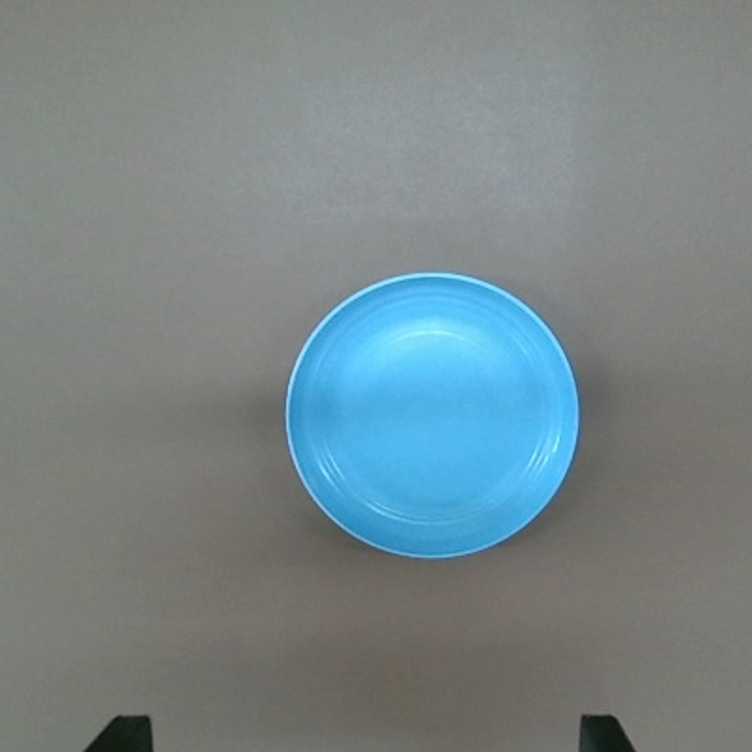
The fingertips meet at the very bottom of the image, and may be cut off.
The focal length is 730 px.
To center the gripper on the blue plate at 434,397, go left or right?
Right.
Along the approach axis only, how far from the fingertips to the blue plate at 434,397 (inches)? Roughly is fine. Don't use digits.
Fourteen inches.
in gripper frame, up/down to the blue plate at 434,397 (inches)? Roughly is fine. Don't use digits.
Up three inches.
